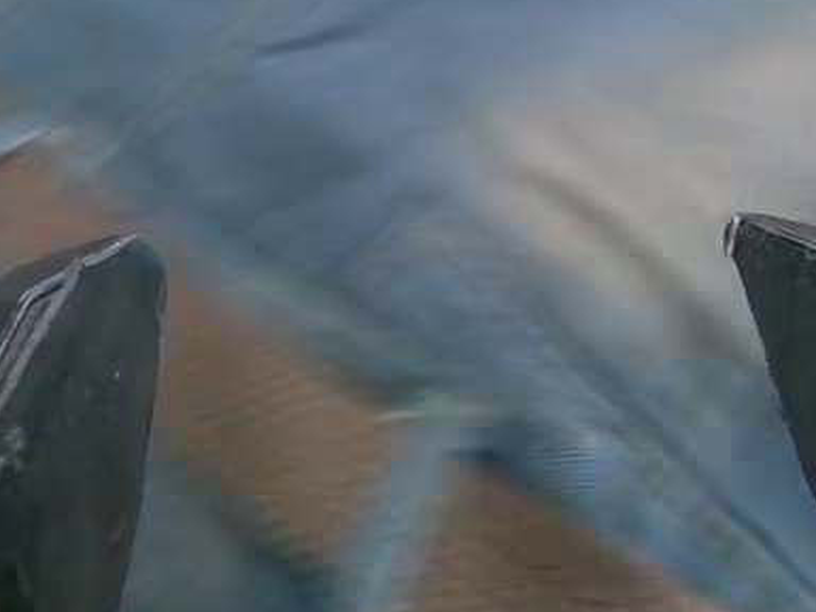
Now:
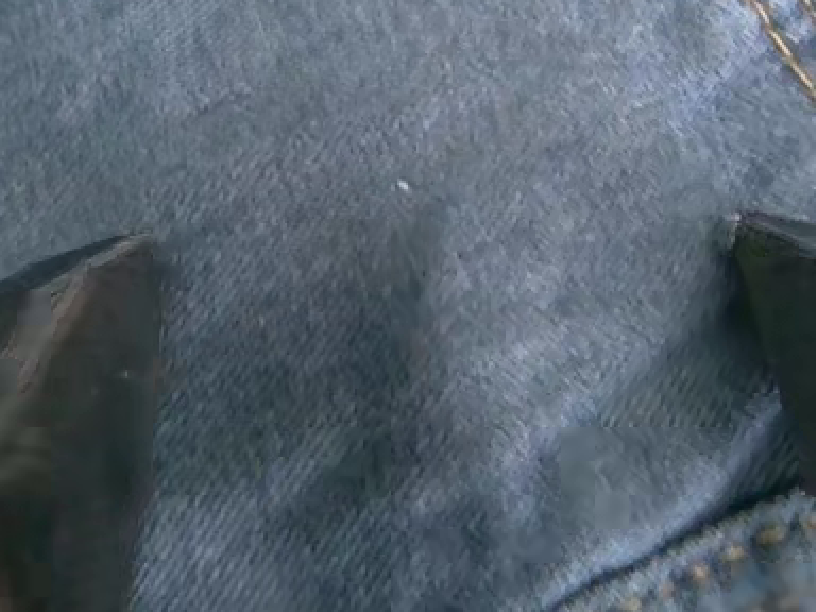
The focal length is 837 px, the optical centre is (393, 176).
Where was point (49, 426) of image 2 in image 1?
on the gripper
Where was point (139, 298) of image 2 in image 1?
on the gripper
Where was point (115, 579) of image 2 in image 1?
on the gripper
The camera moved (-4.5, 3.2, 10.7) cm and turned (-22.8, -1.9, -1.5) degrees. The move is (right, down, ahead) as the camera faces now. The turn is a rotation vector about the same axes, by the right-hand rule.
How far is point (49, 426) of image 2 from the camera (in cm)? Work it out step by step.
In image 1: it moves with the camera, so can't triangulate
Depth by eye: about 6.5 cm
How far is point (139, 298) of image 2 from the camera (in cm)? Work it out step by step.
In image 1: it moves with the camera, so can't triangulate
Depth by eye: about 8.8 cm
